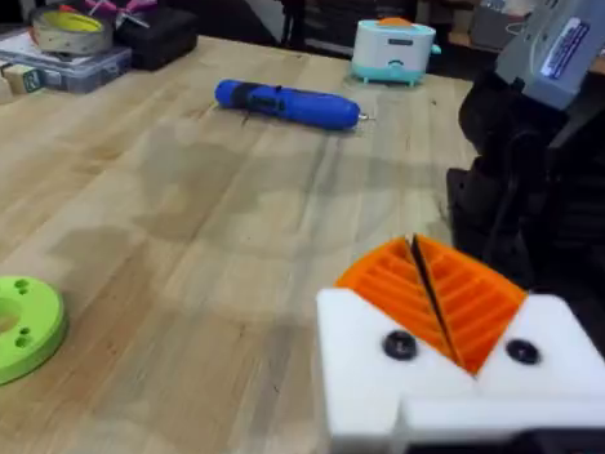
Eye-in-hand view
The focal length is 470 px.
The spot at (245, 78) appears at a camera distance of 78.9 centimeters.
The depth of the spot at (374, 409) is 9.5 centimeters.
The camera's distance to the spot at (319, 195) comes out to 52.1 centimeters.
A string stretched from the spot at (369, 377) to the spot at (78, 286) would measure 33.2 centimeters.
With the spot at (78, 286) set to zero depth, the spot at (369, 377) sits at -27.0 centimeters.
